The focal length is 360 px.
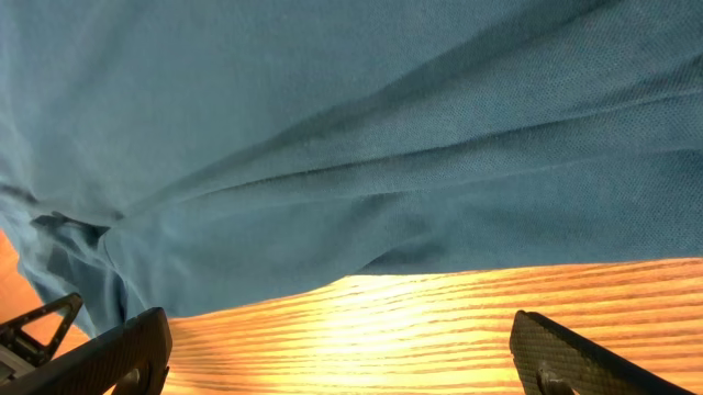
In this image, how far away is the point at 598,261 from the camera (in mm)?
180

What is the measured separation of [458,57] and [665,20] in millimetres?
78

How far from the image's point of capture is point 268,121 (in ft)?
0.774

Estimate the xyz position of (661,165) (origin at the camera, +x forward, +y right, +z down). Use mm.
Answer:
(154, 137, -14)

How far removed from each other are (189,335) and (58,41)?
307 mm

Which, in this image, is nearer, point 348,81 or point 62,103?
point 348,81

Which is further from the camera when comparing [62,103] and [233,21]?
[62,103]

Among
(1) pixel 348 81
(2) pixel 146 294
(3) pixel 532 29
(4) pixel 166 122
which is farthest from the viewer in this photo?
(2) pixel 146 294

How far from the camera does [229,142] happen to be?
258 mm

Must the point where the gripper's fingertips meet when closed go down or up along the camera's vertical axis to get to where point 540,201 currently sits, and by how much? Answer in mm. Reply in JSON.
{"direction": "up", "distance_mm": 32}

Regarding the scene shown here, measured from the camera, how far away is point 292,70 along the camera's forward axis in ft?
0.704

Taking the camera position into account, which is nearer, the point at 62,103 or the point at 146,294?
the point at 62,103

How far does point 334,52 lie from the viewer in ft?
0.653

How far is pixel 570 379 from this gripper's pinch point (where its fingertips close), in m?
0.051

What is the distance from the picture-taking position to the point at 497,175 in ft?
0.609

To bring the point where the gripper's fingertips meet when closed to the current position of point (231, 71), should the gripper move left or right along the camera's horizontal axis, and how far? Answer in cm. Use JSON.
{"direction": "left", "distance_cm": 7.7}

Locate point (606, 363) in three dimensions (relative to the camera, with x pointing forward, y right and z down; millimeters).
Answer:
(65, 48, 31)

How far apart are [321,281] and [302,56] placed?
0.158 meters

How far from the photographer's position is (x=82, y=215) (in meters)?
0.392

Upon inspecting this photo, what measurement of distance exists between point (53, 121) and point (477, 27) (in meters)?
0.397

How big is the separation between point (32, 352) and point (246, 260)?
0.260m

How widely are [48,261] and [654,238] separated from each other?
1.915ft

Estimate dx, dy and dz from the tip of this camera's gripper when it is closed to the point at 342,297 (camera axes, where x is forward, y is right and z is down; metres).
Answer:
(0.173, -0.004, 0.041)

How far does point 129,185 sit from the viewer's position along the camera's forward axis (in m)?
0.333

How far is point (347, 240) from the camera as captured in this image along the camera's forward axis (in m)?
0.244

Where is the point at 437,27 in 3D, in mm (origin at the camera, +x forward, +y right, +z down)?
(172, 44, -82)

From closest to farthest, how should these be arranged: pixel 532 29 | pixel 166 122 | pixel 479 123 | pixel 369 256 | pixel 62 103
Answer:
pixel 532 29, pixel 479 123, pixel 369 256, pixel 166 122, pixel 62 103
